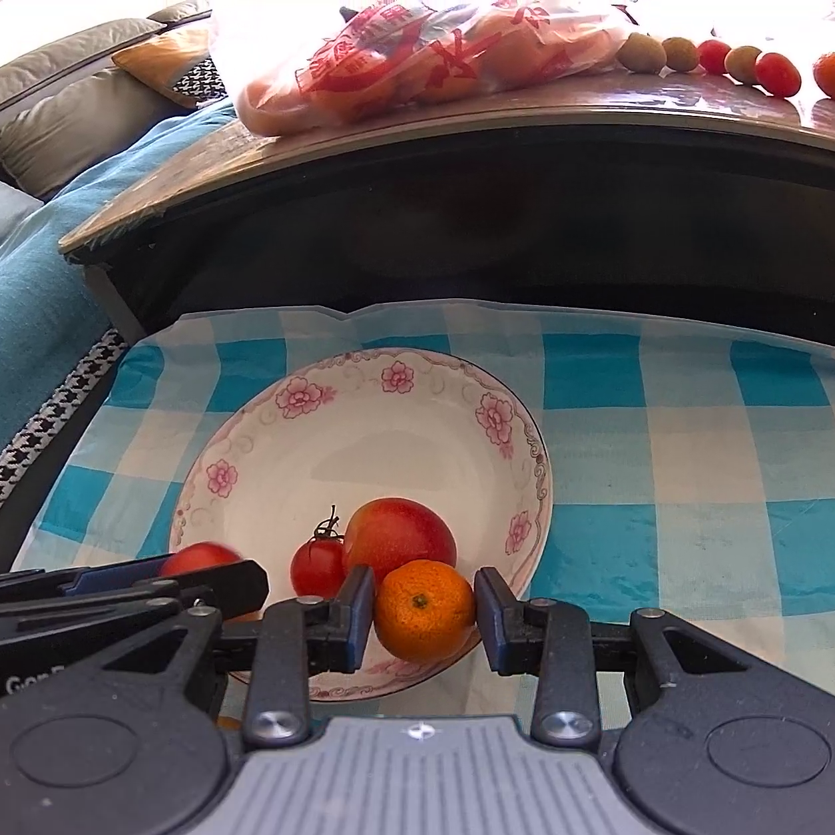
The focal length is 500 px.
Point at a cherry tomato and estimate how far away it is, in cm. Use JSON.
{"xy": [317, 566], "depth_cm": 20.4}
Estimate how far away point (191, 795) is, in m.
0.04
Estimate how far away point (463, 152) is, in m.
0.18
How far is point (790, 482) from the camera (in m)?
0.19
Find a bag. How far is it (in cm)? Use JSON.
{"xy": [415, 60], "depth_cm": 16.9}
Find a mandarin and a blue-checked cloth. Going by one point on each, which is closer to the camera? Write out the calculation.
Mandarin: pixel (424, 619), depth ≈ 12.8 cm
Blue-checked cloth: pixel (682, 466), depth ≈ 21.7 cm
Depths: 12.8 < 21.7
Closer: mandarin
